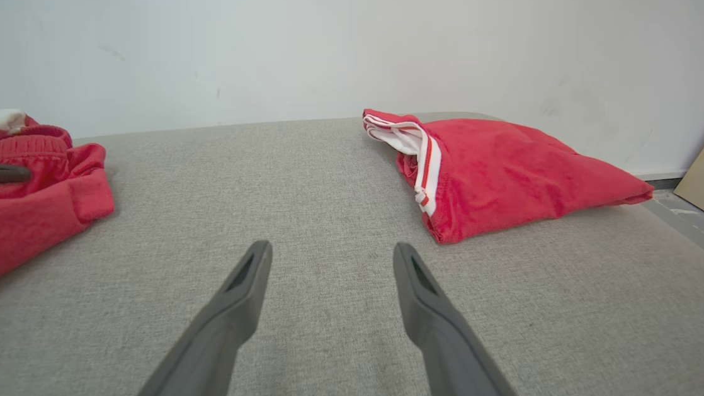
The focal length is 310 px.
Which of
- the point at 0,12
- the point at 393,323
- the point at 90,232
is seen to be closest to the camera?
the point at 393,323

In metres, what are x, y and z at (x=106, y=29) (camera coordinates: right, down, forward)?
(-0.408, -0.281, 0.489)

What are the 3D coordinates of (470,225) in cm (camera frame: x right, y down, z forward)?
(8.2, 1.9, 22.1)

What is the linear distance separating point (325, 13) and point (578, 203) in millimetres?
485

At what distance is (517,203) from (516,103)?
0.55 metres

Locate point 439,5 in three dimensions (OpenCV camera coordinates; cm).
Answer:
(15.5, -34.0, 56.0)

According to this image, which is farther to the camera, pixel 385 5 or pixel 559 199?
pixel 385 5

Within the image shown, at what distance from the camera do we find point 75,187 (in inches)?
8.05

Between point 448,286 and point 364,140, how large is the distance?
201 mm

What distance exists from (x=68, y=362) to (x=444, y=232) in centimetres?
22.6

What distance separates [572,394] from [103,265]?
0.896 ft

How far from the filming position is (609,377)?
158 millimetres

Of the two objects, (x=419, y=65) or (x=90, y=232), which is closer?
(x=90, y=232)

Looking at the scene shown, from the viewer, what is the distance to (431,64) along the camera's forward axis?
0.61 meters

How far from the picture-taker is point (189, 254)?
19.6cm

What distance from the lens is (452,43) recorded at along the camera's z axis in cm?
60.0

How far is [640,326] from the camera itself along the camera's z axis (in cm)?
18.1

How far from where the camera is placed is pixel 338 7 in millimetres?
535

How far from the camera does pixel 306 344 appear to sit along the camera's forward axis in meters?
0.16

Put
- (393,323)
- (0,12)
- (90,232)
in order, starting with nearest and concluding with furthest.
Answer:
(393,323) < (90,232) < (0,12)

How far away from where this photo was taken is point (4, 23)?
45.3cm

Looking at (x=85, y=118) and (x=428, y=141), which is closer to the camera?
(x=428, y=141)

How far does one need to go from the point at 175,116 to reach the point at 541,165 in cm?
60.3
